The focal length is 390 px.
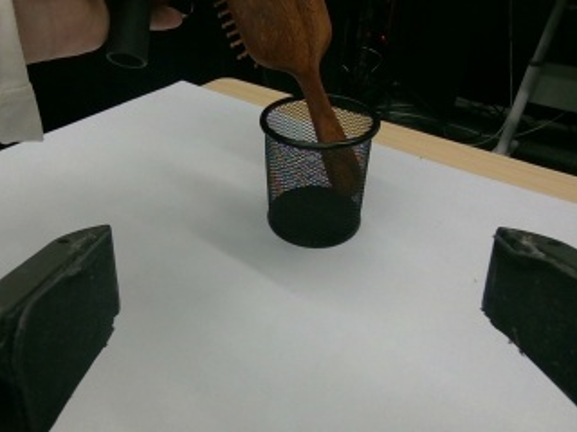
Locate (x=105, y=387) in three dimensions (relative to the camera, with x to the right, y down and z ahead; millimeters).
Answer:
(-111, 104, 229)

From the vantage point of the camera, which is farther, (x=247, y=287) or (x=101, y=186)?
(x=101, y=186)

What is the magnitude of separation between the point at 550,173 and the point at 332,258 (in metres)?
0.302

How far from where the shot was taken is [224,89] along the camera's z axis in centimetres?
64.8

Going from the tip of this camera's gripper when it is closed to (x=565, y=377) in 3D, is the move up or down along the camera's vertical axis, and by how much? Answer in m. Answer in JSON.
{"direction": "down", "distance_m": 0.020}

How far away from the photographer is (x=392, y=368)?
245 millimetres

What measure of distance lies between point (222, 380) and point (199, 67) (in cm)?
101.2

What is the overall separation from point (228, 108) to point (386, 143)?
0.715 ft

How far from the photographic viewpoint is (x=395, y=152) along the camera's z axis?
45.1 cm

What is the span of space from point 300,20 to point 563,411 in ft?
0.942

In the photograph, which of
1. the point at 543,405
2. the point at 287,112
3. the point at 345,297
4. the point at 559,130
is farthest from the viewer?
the point at 559,130

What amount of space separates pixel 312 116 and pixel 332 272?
0.398 ft

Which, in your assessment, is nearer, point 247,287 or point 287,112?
point 247,287

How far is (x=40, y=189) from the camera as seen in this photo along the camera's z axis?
1.265ft

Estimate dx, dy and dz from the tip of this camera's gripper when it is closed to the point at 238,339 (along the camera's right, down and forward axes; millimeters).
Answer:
(-35, 74, 145)

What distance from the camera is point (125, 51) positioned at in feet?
0.717

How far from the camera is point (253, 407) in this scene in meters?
0.223

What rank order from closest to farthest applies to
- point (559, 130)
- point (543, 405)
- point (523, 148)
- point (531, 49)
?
point (543, 405) < point (531, 49) < point (523, 148) < point (559, 130)

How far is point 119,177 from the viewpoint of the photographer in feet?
1.330

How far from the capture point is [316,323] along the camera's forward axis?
0.884 feet

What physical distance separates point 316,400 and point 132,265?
0.177 meters

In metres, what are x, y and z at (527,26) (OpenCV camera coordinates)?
(0.915, -0.732, 1.557)

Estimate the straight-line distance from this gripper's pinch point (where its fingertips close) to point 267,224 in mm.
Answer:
239

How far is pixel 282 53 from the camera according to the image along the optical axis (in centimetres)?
27.5

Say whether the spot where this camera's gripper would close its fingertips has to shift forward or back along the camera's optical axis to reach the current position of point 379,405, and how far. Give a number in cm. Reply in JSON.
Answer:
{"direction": "forward", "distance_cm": 11.4}

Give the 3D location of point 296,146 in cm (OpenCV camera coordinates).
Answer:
(0.5, -4.7, 26.8)

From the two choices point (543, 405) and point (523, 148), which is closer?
point (543, 405)
